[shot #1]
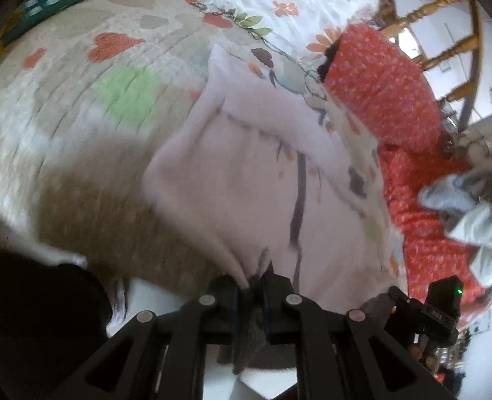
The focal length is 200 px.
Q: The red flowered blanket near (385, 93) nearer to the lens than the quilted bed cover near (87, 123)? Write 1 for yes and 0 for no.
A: 0
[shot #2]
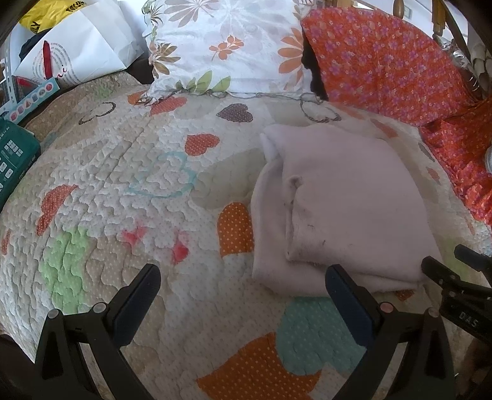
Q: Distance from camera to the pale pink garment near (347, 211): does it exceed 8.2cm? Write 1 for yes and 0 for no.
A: 1
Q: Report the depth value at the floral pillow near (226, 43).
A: The floral pillow near (226, 43) sits about 35.2cm away.
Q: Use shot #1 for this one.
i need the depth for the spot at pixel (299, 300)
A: Close to 7.7cm.
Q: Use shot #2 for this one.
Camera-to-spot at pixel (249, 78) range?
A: Roughly 39.3cm from the viewpoint.
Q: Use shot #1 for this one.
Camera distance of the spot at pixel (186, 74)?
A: Roughly 25.7cm.
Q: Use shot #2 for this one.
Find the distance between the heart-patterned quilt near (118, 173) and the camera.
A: 23.5cm from the camera.
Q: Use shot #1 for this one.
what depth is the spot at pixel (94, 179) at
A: 15.7cm or so.
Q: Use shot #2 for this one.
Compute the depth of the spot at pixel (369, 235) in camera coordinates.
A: Around 15.2cm.
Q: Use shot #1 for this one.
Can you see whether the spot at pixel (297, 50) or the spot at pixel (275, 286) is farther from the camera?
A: I think the spot at pixel (297, 50).
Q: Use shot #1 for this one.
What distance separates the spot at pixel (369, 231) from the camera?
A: Looks like 45.0cm.
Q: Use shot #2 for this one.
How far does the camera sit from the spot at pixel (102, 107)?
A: Roughly 36.8cm.
